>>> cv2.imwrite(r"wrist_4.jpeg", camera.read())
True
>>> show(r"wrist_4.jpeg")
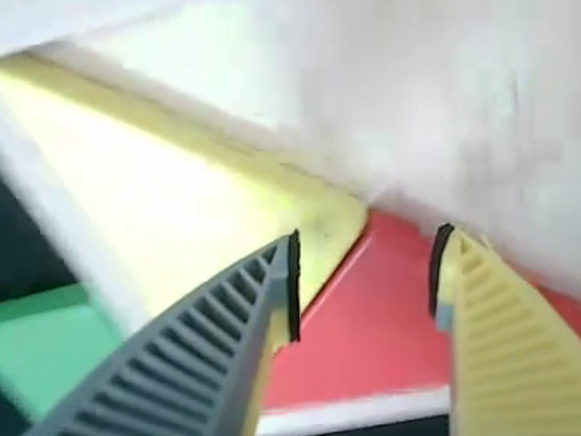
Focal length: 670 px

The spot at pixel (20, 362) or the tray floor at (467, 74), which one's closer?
The tray floor at (467, 74).
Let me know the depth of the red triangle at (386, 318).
151 millimeters.
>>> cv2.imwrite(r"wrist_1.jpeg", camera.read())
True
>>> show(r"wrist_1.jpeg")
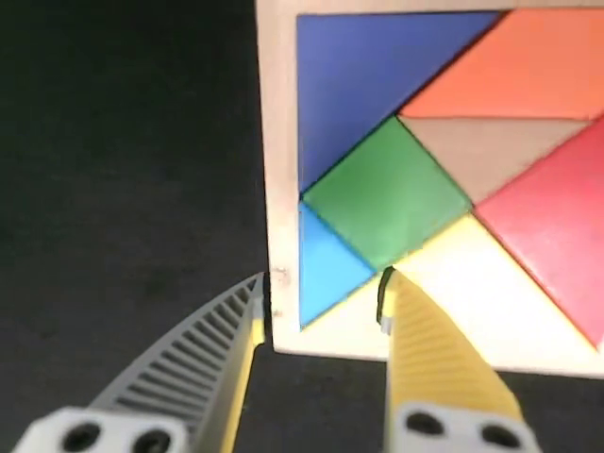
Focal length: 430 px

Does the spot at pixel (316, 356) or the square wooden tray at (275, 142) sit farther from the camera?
The spot at pixel (316, 356).
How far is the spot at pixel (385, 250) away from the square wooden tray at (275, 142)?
51 millimeters.
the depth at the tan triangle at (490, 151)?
123 millimeters.
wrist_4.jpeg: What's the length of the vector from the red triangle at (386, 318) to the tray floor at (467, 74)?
62 millimeters.
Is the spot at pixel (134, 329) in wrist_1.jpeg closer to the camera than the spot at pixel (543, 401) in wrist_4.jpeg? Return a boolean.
False
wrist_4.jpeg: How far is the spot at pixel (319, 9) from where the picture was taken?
107 millimeters.
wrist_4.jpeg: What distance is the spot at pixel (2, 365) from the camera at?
163 millimeters.
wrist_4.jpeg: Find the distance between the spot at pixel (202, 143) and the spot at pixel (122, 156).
15 millimeters.
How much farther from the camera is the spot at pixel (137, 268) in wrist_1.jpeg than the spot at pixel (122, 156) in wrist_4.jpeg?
35 millimeters.
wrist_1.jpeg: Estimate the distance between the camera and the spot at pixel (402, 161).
128 millimeters.
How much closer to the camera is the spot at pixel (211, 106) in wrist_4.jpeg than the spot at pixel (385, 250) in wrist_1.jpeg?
21 millimeters.
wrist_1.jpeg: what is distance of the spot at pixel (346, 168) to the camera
132 millimeters.
